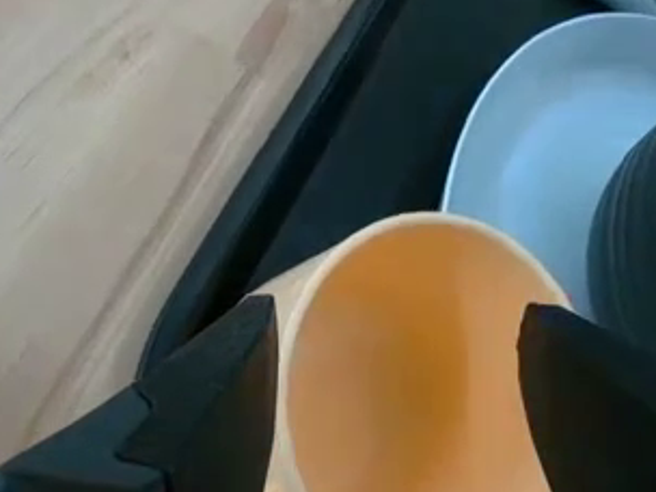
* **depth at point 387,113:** 282mm.
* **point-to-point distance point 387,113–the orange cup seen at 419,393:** 114mm.
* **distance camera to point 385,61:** 287mm.
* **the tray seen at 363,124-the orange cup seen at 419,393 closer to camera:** The orange cup.
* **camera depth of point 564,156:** 310mm.
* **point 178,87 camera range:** 250mm.
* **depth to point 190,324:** 215mm.
